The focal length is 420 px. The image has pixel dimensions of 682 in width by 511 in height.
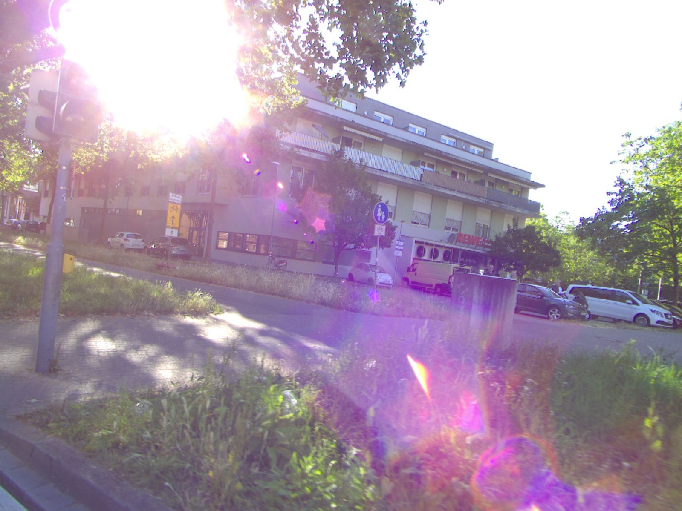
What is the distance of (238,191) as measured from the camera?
32.5 metres

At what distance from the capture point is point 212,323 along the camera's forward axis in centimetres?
774

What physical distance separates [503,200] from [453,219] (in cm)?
503

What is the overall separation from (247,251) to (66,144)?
2702 cm

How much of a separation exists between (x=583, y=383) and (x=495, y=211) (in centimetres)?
3842

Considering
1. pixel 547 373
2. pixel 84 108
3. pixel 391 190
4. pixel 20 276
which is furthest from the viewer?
pixel 391 190

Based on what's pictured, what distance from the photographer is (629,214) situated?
30628mm

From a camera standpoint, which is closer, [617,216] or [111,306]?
[111,306]

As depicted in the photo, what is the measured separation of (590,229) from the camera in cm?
3236

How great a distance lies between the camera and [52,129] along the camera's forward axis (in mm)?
3996

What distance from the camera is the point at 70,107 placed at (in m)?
4.11

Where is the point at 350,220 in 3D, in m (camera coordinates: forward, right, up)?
(27.28, 0.59, 2.16)

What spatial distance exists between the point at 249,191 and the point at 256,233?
11.6 feet

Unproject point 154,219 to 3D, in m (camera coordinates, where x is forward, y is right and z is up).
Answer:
(40.88, -18.35, 3.36)

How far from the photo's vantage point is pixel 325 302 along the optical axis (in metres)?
12.1

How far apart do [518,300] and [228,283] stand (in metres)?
9.81

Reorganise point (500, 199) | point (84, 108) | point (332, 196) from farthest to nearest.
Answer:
point (500, 199) > point (332, 196) > point (84, 108)

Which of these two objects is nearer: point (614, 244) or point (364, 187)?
point (364, 187)

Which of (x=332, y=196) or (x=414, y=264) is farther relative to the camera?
(x=414, y=264)

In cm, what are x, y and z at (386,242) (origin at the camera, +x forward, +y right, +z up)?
(2514, 272, 73)

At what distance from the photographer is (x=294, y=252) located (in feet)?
100

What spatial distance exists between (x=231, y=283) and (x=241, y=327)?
654 cm

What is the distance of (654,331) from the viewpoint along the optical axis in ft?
66.1
